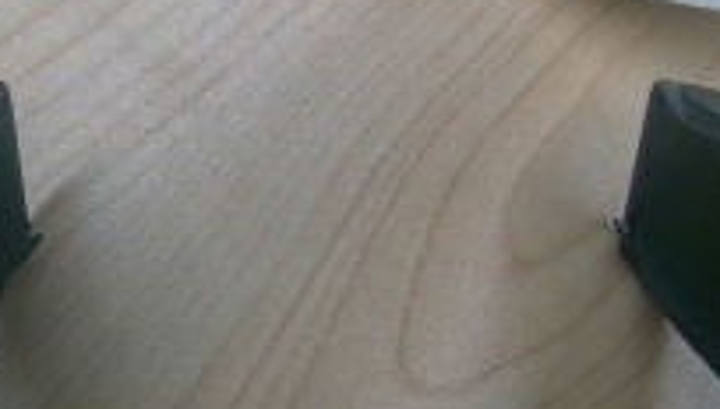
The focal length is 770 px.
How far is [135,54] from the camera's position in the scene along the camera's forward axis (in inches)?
4.29

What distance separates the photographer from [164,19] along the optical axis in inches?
4.38

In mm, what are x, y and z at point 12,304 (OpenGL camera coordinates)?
(-45, -13, -96)

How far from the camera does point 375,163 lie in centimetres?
10.7

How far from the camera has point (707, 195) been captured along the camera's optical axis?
0.081m

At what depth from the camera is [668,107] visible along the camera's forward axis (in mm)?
85

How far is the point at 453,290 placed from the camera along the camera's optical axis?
102 mm

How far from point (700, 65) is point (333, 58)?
2.13 inches

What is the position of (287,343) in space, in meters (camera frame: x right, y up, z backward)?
(-0.009, -0.017, -0.098)

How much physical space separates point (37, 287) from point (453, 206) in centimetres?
5.6

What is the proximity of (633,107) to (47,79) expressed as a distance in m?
0.085

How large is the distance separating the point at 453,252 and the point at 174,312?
0.122 feet

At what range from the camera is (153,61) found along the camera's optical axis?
0.109m

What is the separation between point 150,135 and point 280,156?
19mm

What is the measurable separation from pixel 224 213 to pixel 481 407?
1.60 inches

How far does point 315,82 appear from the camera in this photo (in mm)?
110

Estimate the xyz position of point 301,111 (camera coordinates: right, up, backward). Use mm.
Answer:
(-8, 13, -109)

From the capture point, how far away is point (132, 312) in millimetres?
97
